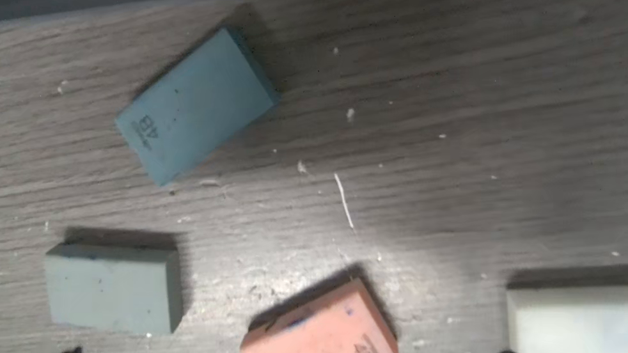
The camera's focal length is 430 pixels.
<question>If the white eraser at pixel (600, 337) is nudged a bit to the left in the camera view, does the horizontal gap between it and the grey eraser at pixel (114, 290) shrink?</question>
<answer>yes</answer>
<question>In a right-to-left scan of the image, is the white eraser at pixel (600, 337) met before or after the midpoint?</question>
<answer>before</answer>
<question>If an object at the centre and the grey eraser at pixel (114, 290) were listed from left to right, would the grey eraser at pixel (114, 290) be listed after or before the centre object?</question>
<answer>before</answer>
